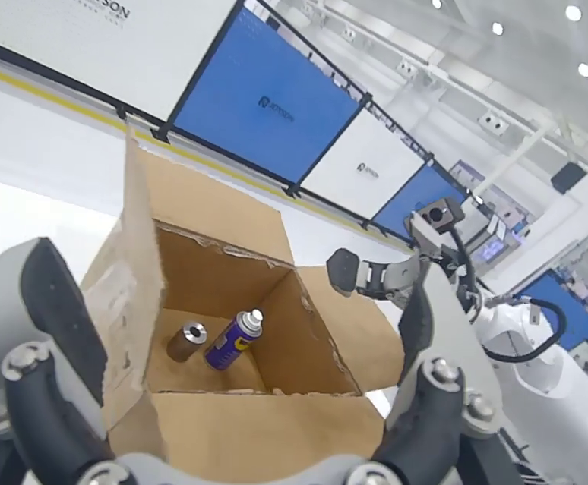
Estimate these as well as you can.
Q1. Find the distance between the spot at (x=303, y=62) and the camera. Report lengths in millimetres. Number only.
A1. 2736

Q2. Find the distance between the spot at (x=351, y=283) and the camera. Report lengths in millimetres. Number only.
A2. 441

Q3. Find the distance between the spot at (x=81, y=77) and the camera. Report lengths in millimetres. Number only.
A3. 2041

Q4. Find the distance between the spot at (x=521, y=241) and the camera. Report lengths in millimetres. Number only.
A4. 6711

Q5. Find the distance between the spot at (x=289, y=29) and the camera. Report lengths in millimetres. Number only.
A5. 2536

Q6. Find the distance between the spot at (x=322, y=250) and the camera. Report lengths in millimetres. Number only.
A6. 3077

